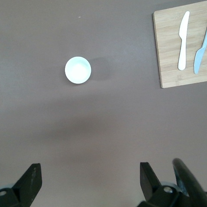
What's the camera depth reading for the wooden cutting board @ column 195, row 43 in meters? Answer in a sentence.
In this image, the depth of the wooden cutting board @ column 195, row 43 is roughly 0.520 metres.

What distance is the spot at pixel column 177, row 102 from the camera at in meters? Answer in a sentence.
The camera sees the spot at pixel column 177, row 102 at a depth of 0.568 metres.

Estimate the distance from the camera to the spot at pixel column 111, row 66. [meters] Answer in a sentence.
The range from the camera to the spot at pixel column 111, row 66 is 0.555 metres.

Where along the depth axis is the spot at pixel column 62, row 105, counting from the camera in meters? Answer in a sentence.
In this image, the depth of the spot at pixel column 62, row 105 is roughly 0.583 metres.

